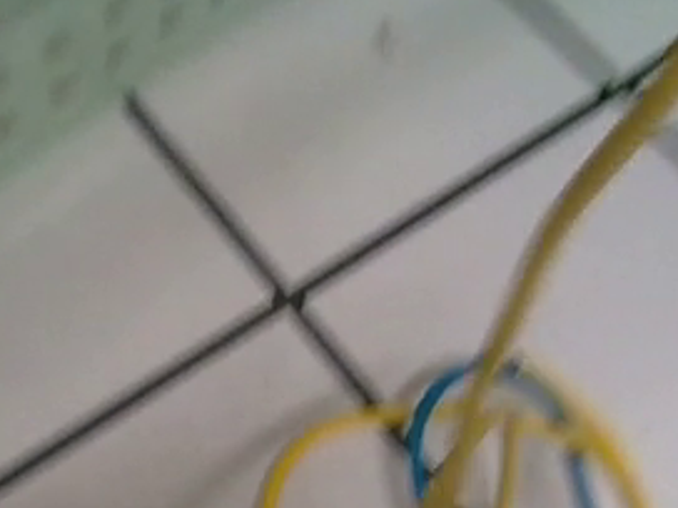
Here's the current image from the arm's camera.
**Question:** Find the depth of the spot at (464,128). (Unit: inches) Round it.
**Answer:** 10

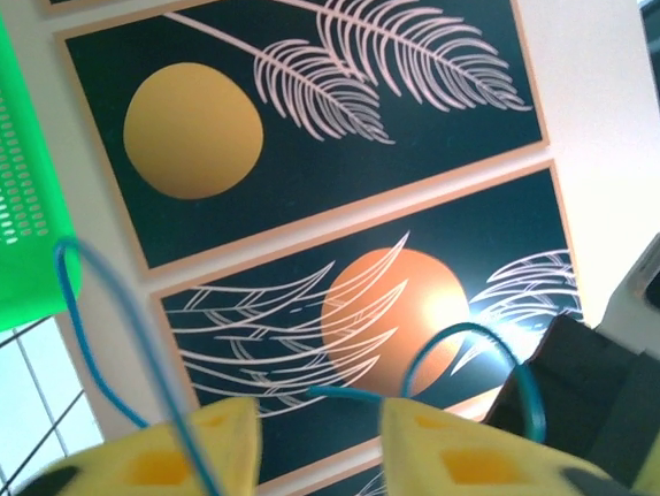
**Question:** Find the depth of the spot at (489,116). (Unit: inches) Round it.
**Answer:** 27

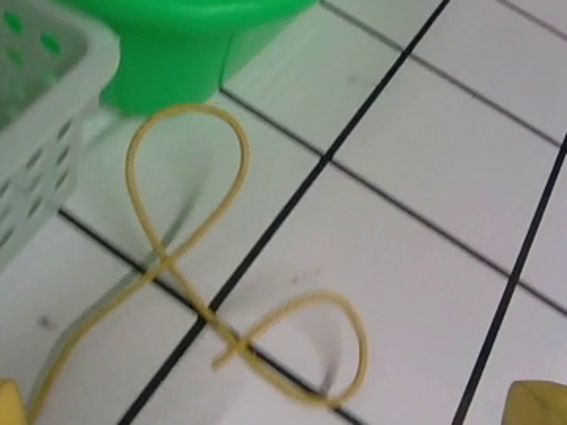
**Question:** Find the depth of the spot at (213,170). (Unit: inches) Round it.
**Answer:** 11

